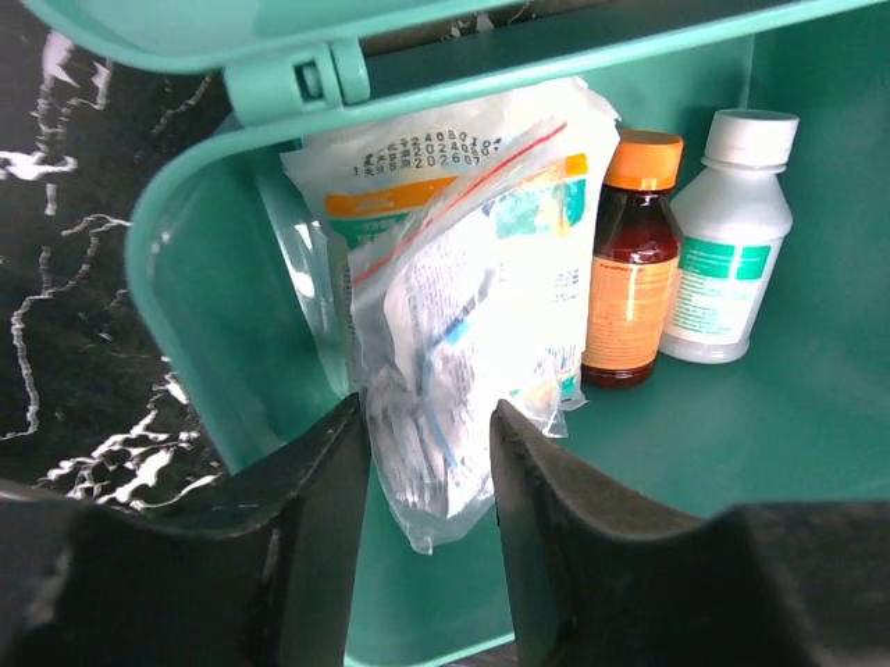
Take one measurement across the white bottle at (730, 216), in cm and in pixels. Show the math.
Physical span ≈ 10.3 cm
Endpoints: (720, 363), (738, 110)
Span in pixels = √((738 − 720)² + (363 − 110)²) = 254 px
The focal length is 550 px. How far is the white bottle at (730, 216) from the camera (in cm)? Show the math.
Distance from the camera = focal length × physical span ÷ span in pixels = 550 × 10.3 ÷ 254 = 22.3 cm
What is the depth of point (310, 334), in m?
0.239
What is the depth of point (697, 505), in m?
0.188
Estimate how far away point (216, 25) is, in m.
0.084
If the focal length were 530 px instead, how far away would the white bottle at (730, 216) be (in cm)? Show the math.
Distance from the camera = focal length × physical span ÷ span in pixels = 530 × 10.3 ÷ 254 = 21.5 cm
